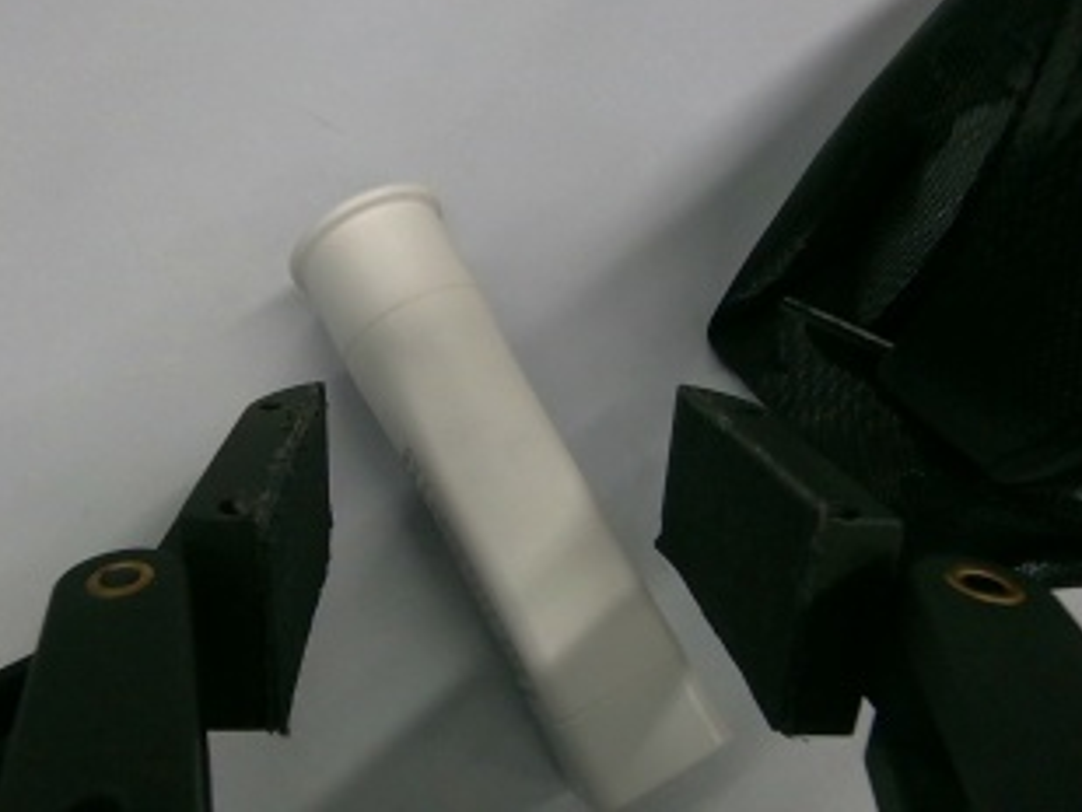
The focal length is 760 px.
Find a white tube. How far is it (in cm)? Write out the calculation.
Pixel: (505, 498)
Opposite edges: (447, 523), (570, 456)
Size in the image = sqrt((570 - 447)^2 + (523 - 456)^2) = 140 px
Real size: about 1.9 cm
Depth = focal length * real size / size in the image = 760 * 1.9 / 140 = 10.3 cm
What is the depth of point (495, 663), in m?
0.115
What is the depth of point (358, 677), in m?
0.115
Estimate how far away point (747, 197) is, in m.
0.144
